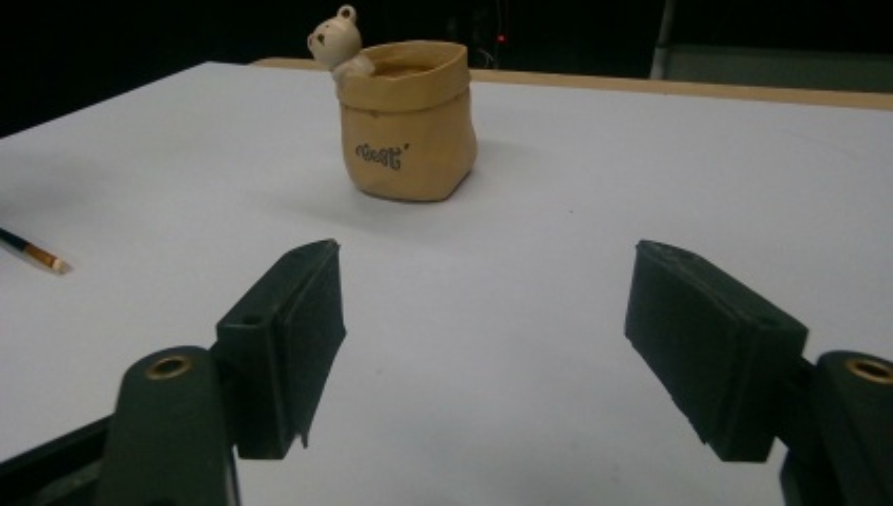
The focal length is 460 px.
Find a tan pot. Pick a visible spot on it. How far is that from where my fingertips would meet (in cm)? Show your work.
Where the fingertips would meet: at (481, 279), depth: about 11.2 cm
Tan pot: at (407, 131), depth: about 24.9 cm
Forward = object depth - fingertip depth = 24.9 - 11.2 = 13.7 cm
Right of the fingertips: about -2.9 cm
Down from the fingertips: about -7.2 cm
Total distance = sqrt(forward^2 + right^2 + down^2) = sqrt(13.7^2 + (-2.9)^2 + (-7.2)^2) = 15.7 cm
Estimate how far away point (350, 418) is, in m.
0.168
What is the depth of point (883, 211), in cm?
22.4
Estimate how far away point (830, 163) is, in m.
0.265
